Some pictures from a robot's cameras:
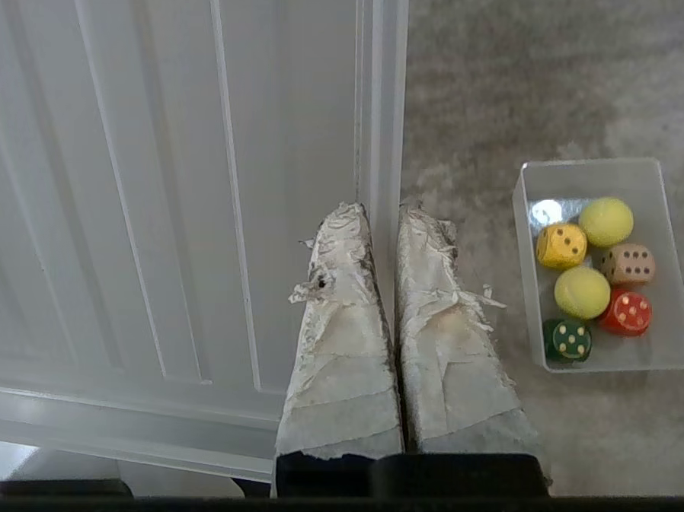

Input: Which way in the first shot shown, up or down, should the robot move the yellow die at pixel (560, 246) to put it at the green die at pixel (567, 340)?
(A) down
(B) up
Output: A
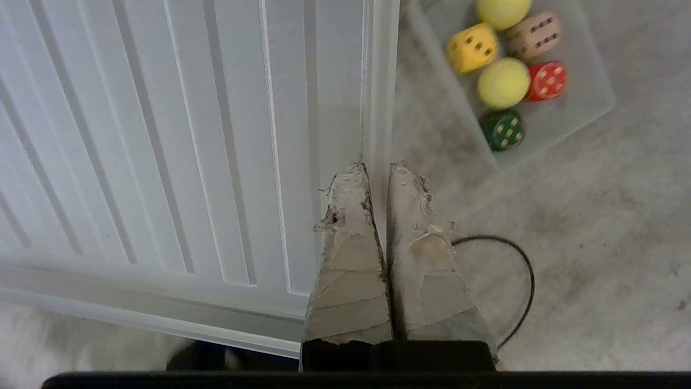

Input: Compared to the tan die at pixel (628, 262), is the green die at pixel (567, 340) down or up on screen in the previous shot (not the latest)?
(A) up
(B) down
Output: B
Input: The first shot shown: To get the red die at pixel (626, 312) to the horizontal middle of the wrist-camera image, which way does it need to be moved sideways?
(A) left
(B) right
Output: A
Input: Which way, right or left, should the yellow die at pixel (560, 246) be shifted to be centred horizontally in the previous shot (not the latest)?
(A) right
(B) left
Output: B
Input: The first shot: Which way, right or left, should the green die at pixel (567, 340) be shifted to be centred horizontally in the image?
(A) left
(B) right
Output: A
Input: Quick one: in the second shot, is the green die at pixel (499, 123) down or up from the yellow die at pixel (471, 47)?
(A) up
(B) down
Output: B
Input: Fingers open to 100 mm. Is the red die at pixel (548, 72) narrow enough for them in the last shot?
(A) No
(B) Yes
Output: B
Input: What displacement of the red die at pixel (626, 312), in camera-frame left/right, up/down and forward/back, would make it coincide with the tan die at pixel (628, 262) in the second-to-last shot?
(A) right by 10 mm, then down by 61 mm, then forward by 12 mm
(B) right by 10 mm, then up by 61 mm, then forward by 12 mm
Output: B
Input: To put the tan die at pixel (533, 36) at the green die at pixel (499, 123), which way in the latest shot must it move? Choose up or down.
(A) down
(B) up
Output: A
